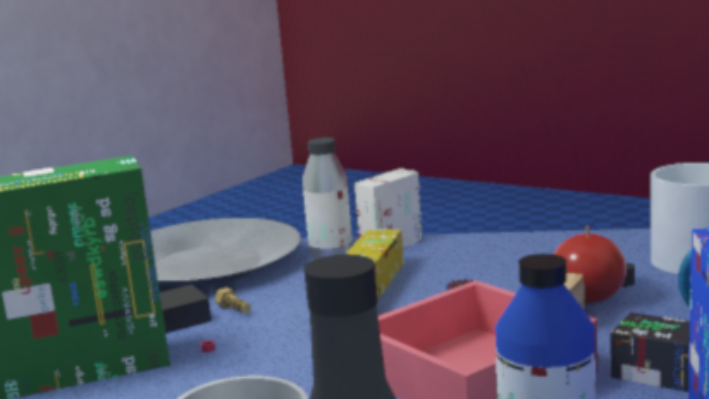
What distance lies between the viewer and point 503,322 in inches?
25.95

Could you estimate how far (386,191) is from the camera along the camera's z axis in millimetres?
1134

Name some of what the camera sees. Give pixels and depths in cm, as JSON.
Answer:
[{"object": "box", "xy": [391, 205], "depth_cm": 114.2}]

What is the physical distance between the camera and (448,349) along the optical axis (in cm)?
88.0

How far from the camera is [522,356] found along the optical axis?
643 millimetres

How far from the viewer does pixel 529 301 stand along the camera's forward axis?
0.65 m

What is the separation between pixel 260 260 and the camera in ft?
3.78

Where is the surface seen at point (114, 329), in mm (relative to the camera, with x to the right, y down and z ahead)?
(-212, 115, 870)

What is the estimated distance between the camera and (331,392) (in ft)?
1.39

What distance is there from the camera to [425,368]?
0.77 metres
